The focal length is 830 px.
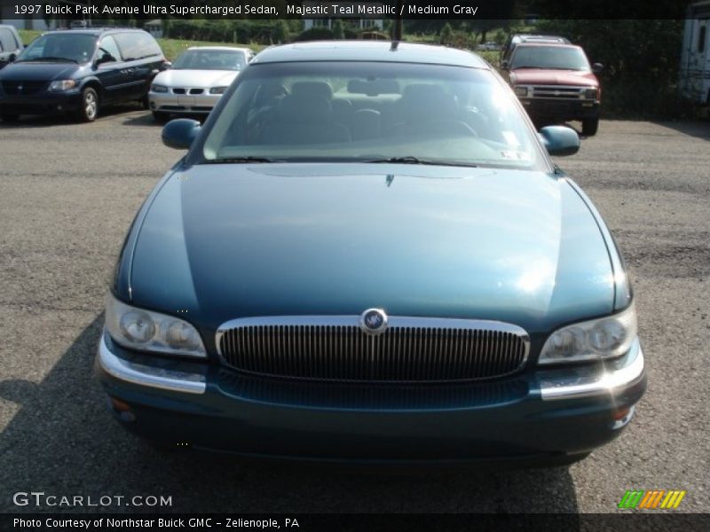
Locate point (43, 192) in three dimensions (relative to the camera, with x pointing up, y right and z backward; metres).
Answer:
(0.76, -3.24, -8.60)

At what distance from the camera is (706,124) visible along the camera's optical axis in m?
18.0

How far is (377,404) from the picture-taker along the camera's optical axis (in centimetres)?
256

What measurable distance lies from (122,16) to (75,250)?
176 ft

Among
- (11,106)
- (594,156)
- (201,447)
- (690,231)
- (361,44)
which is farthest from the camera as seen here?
(11,106)

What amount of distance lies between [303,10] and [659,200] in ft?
186

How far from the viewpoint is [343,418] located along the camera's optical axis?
252 cm

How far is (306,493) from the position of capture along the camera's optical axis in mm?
3049

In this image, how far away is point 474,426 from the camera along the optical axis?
2.53 m

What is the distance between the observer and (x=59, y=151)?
38.2ft

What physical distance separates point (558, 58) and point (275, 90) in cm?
1329

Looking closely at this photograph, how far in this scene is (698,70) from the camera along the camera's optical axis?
19062mm

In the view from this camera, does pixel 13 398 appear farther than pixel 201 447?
Yes

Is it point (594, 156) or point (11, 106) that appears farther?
point (11, 106)

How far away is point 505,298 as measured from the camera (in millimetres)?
2691

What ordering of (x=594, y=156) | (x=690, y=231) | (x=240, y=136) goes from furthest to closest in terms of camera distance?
(x=594, y=156)
(x=690, y=231)
(x=240, y=136)

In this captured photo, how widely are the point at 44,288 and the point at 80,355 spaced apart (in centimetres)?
128

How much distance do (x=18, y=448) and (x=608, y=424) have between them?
2.26 m

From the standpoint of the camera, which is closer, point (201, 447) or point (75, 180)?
point (201, 447)

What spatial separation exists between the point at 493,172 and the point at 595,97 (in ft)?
39.6

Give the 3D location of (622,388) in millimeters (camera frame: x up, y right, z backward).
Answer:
(-401, 873, -2701)

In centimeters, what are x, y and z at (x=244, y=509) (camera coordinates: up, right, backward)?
(-86, -39, -293)

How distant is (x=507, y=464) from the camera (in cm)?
262
